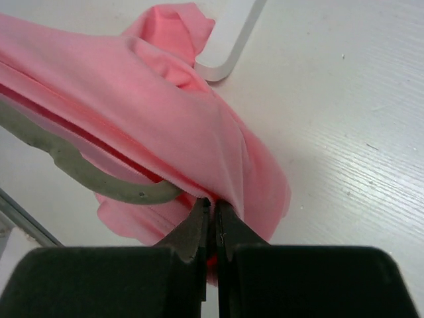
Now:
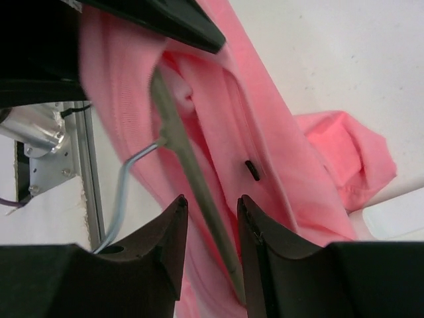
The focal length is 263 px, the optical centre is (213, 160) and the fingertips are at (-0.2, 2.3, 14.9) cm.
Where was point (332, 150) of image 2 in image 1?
[167, 41]
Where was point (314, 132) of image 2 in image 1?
[147, 36]
